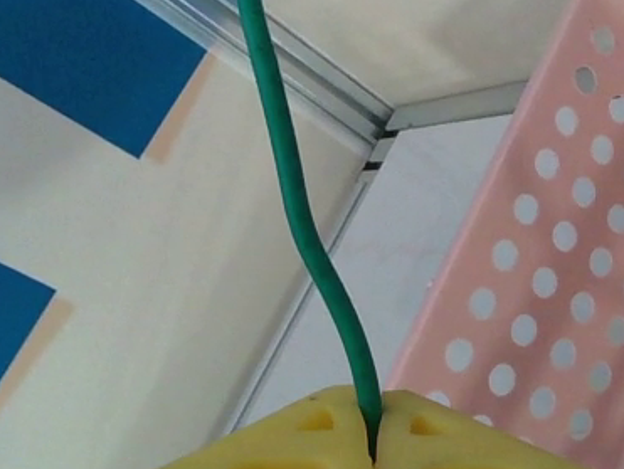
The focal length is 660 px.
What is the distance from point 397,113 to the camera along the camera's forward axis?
51.5cm

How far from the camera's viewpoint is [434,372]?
17.2cm

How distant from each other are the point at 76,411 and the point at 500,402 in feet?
1.27

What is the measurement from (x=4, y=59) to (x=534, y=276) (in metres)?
0.41

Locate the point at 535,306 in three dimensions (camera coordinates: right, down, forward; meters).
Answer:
(0.063, 0.020, 0.182)

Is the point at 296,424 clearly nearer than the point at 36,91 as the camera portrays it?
Yes

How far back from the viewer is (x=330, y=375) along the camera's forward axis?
366 millimetres

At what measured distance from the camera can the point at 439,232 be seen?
34.8 centimetres

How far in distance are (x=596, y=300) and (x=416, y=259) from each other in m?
0.17

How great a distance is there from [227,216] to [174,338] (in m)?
0.10

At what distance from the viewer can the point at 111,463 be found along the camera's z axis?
0.50 meters

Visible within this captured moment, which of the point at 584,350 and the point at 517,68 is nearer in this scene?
the point at 584,350

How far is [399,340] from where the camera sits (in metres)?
0.33

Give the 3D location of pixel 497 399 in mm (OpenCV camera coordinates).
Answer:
(50, 44, 178)

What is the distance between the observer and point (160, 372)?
0.51 metres

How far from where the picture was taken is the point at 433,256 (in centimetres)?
34.1

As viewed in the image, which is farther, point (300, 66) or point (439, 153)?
point (300, 66)

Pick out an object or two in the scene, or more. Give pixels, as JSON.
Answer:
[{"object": "green cable", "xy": [296, 172]}]
